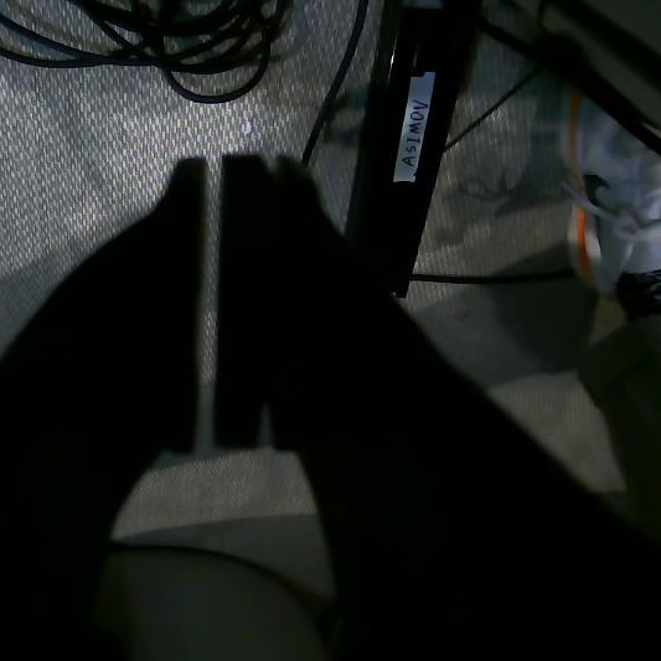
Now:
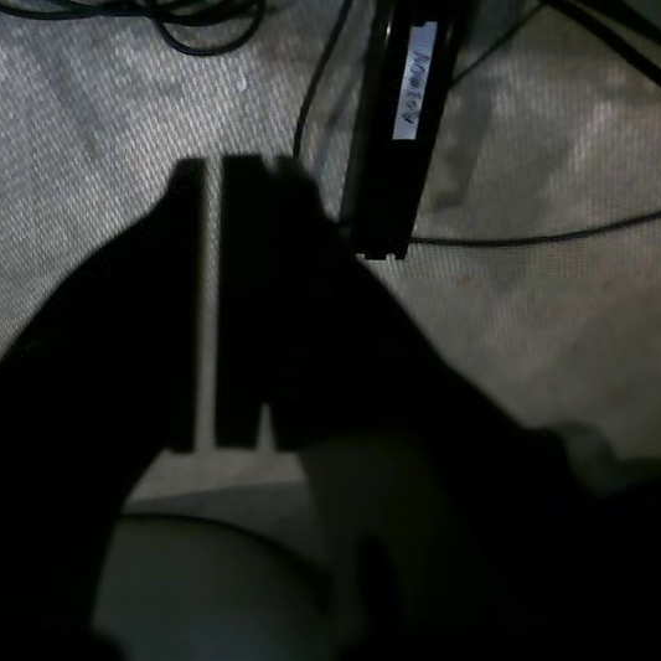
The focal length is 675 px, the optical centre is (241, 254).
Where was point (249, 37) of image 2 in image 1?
[254, 84]
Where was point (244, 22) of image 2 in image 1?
[250, 70]
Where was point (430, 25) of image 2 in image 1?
[429, 75]
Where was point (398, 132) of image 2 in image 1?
[398, 174]
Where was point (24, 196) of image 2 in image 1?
[33, 234]
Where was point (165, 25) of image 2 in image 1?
[172, 73]
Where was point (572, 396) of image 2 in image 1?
[570, 428]
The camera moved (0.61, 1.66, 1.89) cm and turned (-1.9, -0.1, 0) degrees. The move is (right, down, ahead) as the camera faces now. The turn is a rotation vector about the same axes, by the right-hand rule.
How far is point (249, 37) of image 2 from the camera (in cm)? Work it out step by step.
Same point in image 1: (254, 84)
Lens distortion: small
With the camera's turn undone = (254, 84) rotated by (1.9, 0.1, 0) degrees = (255, 60)
Shift in y = 60 − 37 = 23 px
Pixels from centre = 60 − 254 = -194 px
Depth = (focal length × move down − pixels from centre × move ahead) ÷ shift = (675 × 1.66 − (-194) × 1.89) ÷ 23 = (1120.5 − (-366.66)) ÷ 23 = 1487.16 ÷ 23 = 64.7 cm
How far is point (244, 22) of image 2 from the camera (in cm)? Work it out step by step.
Same point in image 1: (250, 70)
Lens distortion: small
With the camera's turn undone = (250, 70) rotated by (1.9, 0.1, 0) degrees = (251, 46)
Shift in y = 46 − 22 = 24 px
Pixels from centre = 46 − 254 = -208 px
Depth = (focal length × move down − pixels from centre × move ahead) ÷ shift = (675 × 1.66 − (-208) × 1.89) ÷ 24 = (1120.5 − (-393.12)) ÷ 24 = 1513.62 ÷ 24 = 63.1 cm
